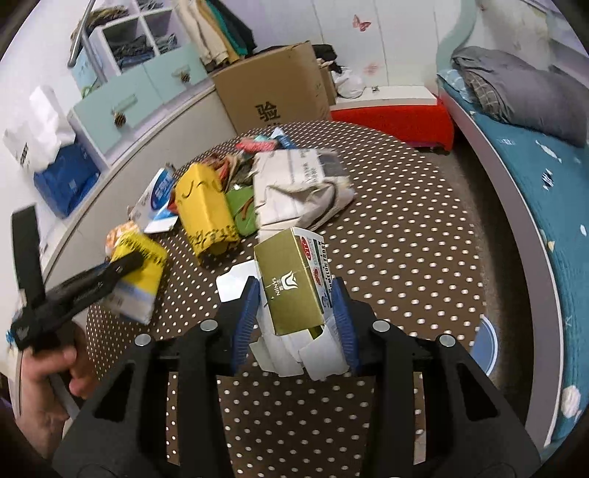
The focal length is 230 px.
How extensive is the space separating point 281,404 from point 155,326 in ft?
0.526

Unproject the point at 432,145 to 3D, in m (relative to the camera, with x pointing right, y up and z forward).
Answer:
(0.877, 0.520, 1.204)

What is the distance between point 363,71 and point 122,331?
1.740m

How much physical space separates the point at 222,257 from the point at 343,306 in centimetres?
17.2

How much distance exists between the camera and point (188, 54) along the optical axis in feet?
2.620

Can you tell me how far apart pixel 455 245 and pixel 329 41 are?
1592 mm

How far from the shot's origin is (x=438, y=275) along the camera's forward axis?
0.151 metres

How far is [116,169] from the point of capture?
0.539 metres

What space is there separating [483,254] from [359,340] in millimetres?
1066

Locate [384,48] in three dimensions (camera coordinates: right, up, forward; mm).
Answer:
(581, 1182, 1071)

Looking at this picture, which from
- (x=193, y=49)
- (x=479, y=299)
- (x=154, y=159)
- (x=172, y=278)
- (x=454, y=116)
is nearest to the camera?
(x=479, y=299)

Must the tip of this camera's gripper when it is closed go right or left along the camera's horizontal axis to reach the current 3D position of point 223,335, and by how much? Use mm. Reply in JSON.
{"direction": "left", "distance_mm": 28}

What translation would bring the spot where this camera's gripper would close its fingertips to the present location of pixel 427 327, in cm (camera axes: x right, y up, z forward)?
(9.1, -3.5, 0.0)

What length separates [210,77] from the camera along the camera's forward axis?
38.77 inches

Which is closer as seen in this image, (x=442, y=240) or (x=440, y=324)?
(x=440, y=324)

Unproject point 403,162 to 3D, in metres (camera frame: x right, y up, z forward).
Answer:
(0.129, 0.077, 0.246)

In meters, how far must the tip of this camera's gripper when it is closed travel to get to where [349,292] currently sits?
0.058

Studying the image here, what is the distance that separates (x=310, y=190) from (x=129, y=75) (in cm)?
94.6

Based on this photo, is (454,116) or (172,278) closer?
(172,278)

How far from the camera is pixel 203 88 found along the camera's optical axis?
3.149 feet

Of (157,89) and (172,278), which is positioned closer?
(172,278)

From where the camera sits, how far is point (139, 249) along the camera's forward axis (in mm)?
202

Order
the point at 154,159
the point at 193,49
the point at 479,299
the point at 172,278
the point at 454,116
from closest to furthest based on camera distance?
the point at 479,299
the point at 172,278
the point at 154,159
the point at 193,49
the point at 454,116

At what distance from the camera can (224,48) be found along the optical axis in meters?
0.892

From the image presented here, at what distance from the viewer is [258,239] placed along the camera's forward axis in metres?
0.223

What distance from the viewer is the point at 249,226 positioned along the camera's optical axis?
0.779 ft

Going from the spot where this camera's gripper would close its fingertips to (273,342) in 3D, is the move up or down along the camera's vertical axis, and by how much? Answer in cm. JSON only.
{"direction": "down", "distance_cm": 2.1}
